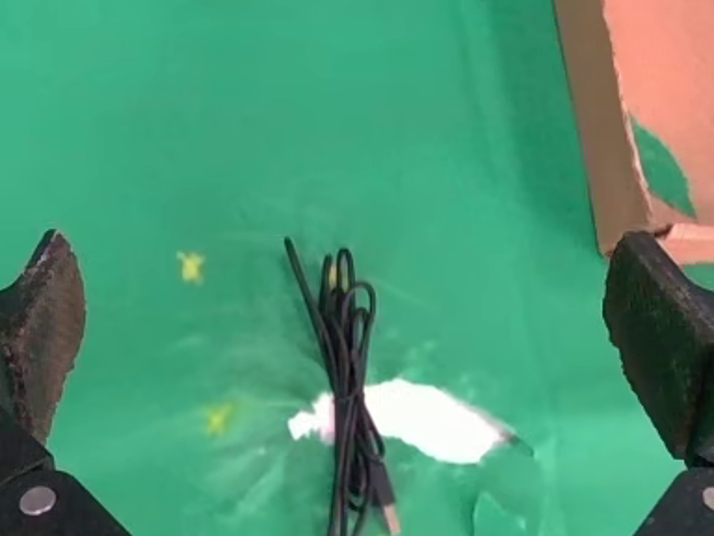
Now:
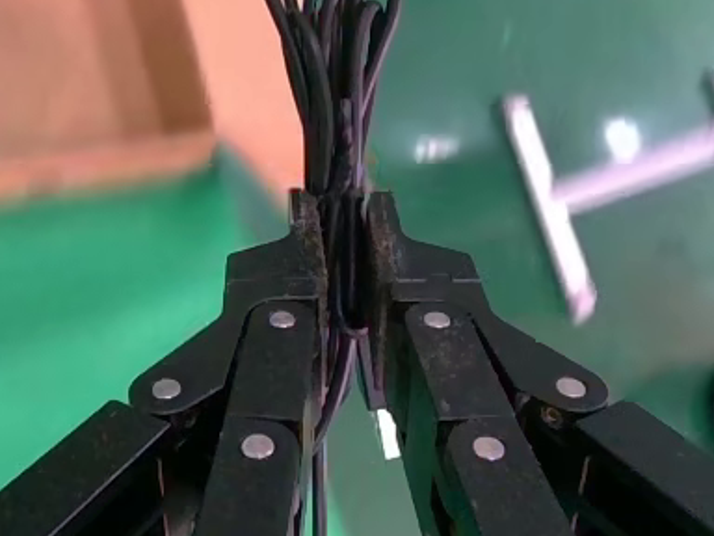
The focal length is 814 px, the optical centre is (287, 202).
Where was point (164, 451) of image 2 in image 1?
on the gripper
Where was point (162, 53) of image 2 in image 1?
out of view
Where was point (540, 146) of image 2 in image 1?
out of view
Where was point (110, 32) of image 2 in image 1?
out of view
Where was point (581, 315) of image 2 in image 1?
out of view
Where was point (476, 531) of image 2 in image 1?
on the gripper
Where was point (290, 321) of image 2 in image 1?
on the gripper
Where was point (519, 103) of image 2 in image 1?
out of view
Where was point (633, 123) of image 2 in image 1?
out of view
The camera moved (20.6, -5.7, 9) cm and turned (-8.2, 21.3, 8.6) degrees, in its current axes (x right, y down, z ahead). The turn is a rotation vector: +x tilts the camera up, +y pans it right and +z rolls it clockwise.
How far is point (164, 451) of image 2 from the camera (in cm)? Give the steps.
Match in image 1: it moves with the camera, so can't triangulate
Estimated depth ≈ 9.4 cm
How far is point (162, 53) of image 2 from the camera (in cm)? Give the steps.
Match in image 1: out of view, so can't triangulate
Estimated depth ≈ 48.1 cm
